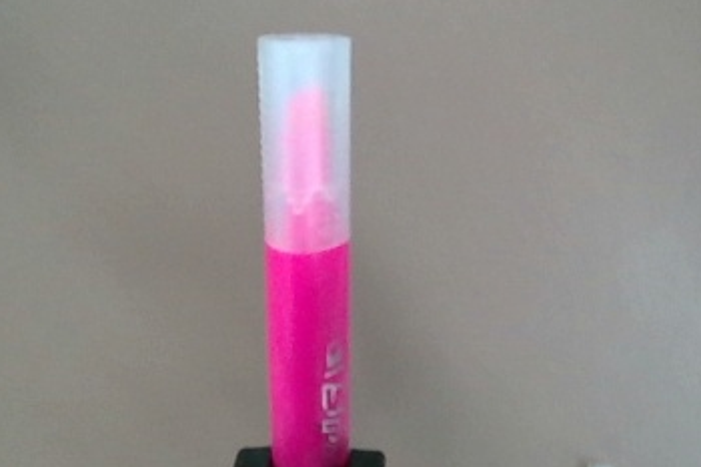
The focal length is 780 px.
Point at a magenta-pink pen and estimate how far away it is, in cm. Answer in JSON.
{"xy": [305, 69], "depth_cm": 12.6}
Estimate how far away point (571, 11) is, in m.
0.369
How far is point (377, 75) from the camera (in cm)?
37.0
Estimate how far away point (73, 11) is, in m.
0.355
